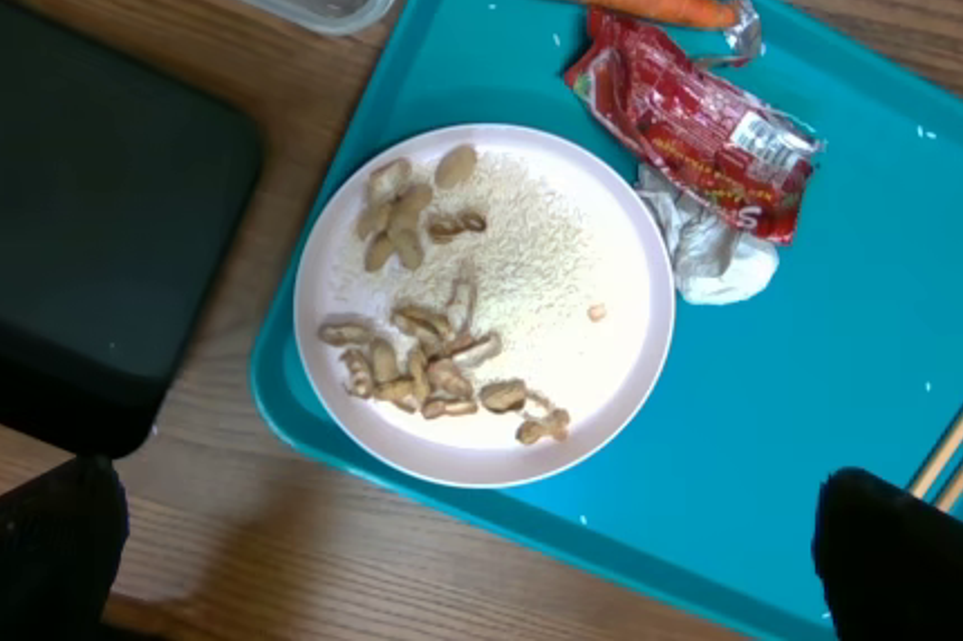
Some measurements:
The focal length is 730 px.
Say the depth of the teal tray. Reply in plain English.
Its depth is about 39.3 cm.
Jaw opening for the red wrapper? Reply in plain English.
It's about 5.3 cm across.
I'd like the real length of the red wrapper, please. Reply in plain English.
12.2 cm end to end.
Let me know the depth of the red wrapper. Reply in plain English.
I'd say 34.6 cm.
